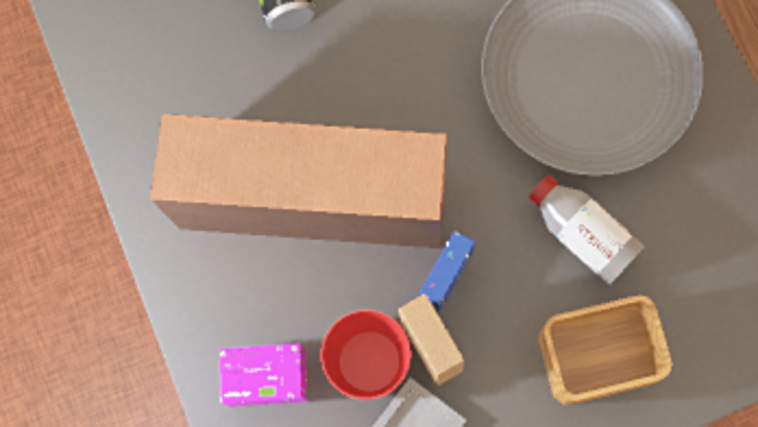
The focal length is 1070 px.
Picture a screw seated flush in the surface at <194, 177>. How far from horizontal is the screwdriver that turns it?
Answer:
about 90°
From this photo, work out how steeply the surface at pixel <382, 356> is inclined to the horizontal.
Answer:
about 1°
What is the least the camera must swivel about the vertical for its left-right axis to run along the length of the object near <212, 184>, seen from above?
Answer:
about 5°
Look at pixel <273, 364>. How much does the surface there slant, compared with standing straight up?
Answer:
about 90°
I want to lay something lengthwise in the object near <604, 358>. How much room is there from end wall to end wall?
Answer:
about 10 cm
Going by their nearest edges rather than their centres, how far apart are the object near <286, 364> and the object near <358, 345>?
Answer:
about 2 cm
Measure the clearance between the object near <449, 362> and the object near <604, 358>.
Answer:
about 8 cm
